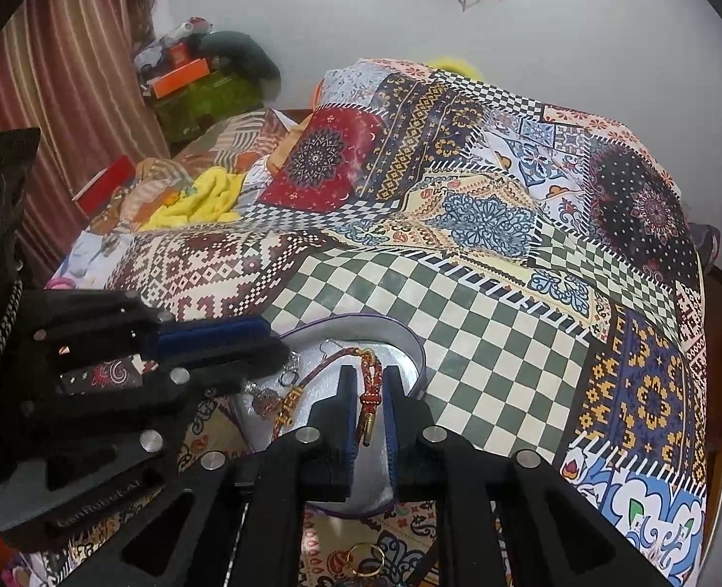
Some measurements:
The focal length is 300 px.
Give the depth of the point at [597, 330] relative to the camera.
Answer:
roughly 16 centimetres
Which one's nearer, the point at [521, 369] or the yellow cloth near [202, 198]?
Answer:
the point at [521, 369]
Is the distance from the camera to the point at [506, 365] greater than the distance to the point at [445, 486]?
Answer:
yep
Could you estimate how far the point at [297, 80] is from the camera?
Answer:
roughly 128 centimetres
